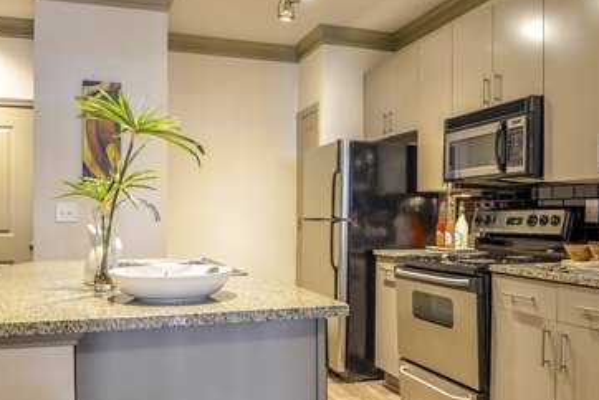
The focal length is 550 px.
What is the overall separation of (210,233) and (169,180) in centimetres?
56

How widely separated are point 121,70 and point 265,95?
1.50 meters

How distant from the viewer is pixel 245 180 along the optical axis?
15.8ft

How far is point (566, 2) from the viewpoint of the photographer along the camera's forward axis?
2.59m

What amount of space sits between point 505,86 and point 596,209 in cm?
79

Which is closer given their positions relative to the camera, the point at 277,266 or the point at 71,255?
the point at 71,255

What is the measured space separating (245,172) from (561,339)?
10.1 feet

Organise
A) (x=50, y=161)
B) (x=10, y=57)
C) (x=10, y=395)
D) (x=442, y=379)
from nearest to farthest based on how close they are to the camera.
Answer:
1. (x=10, y=395)
2. (x=442, y=379)
3. (x=50, y=161)
4. (x=10, y=57)

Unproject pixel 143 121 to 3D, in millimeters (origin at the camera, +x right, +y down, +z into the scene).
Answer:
(-499, -250, 1768)

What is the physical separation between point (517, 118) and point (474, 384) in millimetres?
1358

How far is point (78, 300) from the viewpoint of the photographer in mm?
1589

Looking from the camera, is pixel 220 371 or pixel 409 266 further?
pixel 409 266

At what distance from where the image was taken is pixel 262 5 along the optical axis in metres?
3.96

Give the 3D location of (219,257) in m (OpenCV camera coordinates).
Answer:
(-0.69, 0.50, 4.75)

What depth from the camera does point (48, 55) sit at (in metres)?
3.51

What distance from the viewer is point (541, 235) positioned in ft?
9.91

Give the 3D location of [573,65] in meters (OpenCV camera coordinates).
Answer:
(1.26, -0.62, 2.56)

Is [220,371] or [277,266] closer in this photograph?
[220,371]

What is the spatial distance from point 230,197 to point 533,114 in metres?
2.69

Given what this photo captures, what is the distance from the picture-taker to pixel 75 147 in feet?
11.5

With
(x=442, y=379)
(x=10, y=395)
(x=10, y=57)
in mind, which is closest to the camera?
(x=10, y=395)

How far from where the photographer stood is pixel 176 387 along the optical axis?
1462 mm

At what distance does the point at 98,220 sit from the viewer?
1886 mm
